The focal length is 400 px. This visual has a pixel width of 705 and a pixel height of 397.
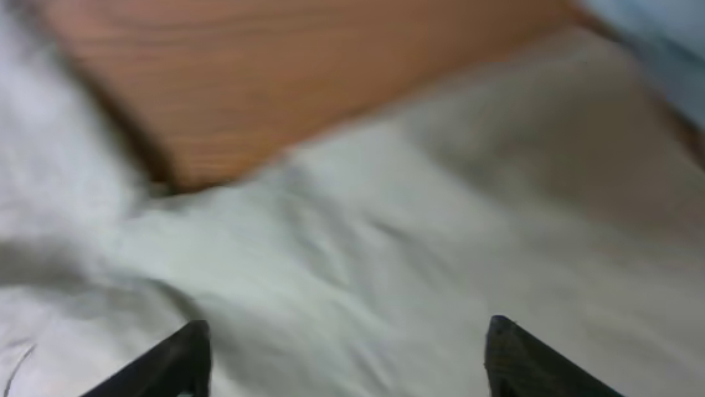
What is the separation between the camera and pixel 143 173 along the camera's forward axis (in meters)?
0.291

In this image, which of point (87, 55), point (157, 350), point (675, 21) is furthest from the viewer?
point (87, 55)

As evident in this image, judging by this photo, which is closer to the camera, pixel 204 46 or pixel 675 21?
pixel 675 21

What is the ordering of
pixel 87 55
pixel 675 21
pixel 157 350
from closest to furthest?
pixel 157 350
pixel 675 21
pixel 87 55

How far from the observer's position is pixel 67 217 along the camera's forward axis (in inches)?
12.35

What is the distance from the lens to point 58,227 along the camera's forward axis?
316 mm

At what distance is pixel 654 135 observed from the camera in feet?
0.599

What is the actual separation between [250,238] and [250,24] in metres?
0.147

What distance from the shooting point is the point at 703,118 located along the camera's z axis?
17.5 cm

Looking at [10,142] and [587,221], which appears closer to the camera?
[587,221]

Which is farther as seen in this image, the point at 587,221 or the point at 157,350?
the point at 587,221

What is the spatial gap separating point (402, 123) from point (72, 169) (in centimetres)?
27.2

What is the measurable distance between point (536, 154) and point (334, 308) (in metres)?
0.133

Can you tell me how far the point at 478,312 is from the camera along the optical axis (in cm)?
19.8

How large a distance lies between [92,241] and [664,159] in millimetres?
361

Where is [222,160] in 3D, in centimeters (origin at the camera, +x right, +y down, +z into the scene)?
(-8.6, -2.5, 26.7)

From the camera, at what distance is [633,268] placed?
178 millimetres

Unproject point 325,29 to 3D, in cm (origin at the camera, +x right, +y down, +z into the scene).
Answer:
(-1.7, -10.6, 25.2)

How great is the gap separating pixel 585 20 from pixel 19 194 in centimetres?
43.5

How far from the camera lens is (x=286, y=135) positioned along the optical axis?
0.826 feet

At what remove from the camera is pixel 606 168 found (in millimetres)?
188

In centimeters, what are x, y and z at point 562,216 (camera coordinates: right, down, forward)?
(9.9, 0.9, 19.1)

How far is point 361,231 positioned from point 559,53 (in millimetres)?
135
